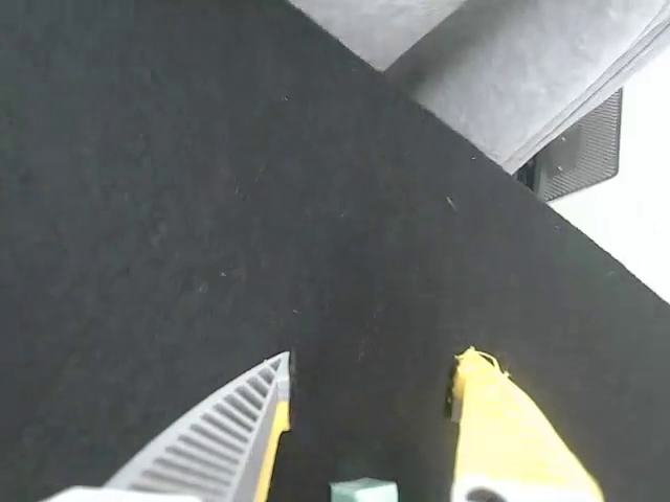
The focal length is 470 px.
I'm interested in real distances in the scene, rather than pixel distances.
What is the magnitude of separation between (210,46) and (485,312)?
0.443 ft

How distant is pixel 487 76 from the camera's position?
0.34 m

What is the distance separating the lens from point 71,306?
0.393 feet

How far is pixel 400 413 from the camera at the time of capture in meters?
0.15

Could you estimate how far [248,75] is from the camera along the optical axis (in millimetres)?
165

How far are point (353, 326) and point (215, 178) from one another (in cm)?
6.4

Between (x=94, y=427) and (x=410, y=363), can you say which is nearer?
(x=94, y=427)

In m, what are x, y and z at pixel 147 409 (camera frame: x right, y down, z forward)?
(-0.044, 0.041, 0.118)

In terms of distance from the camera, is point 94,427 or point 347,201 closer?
point 94,427

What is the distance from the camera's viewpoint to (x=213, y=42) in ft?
0.54

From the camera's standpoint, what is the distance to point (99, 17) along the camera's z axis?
0.15 m

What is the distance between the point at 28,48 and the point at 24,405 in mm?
98

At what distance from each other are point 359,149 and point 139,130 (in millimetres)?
71

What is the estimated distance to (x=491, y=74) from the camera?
1.103 feet

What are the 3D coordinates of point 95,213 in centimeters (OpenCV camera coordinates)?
(-6.5, -0.9, 13.7)

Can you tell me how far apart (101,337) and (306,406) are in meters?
0.06

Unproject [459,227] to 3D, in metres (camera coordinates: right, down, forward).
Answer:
(0.050, -0.007, 0.178)

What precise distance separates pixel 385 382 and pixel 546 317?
0.264 feet

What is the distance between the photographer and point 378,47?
269 millimetres

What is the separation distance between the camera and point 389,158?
0.17 metres
